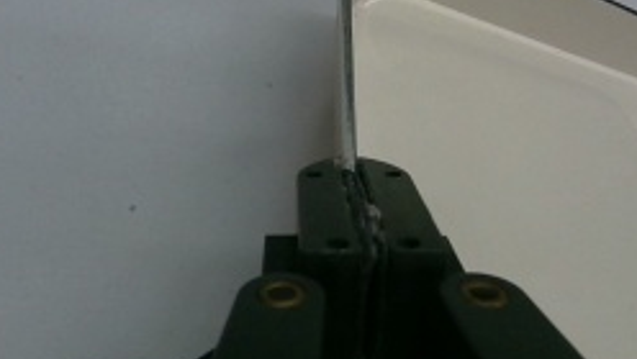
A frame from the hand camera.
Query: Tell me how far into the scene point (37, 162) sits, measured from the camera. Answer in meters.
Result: ~0.11 meters
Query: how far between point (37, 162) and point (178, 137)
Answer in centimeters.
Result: ~3 centimeters
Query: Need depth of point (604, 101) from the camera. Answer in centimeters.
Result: ~18 centimeters
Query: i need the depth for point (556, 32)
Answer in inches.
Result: ~7 inches
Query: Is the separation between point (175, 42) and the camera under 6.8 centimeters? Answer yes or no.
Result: No
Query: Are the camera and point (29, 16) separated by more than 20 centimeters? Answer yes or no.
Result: No
